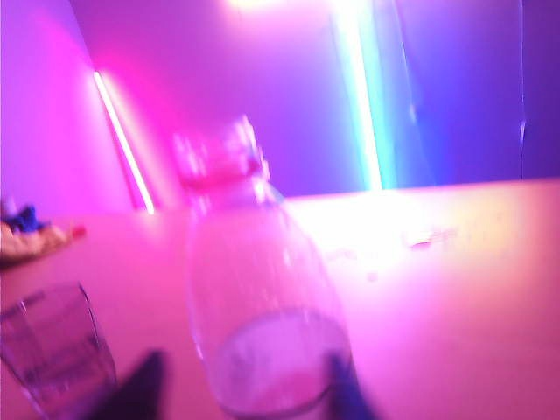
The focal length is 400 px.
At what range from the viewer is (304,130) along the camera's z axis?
1.94m

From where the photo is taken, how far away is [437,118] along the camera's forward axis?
1.65m

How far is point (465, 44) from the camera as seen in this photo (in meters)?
1.51

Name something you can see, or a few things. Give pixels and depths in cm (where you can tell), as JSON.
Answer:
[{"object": "bottle", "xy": [263, 306]}, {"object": "mug", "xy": [52, 351], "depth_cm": 32.8}]

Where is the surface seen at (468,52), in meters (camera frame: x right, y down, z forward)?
(0.694, -0.593, 1.513)

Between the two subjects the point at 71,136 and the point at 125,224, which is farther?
the point at 71,136

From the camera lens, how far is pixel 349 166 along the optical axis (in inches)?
75.52

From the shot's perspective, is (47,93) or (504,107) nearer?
(504,107)

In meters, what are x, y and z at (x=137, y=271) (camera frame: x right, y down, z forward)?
(-0.237, 0.101, 0.642)

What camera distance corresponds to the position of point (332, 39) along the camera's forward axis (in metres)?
1.71

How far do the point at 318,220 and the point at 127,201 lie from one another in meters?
2.23

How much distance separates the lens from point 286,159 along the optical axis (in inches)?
80.79

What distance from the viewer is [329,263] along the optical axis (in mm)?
512

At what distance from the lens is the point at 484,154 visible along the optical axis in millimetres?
1628

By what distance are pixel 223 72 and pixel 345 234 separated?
1.64 metres

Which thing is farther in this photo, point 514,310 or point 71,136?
point 71,136

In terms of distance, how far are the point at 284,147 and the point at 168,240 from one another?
1351 mm

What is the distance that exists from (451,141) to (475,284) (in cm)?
140.5
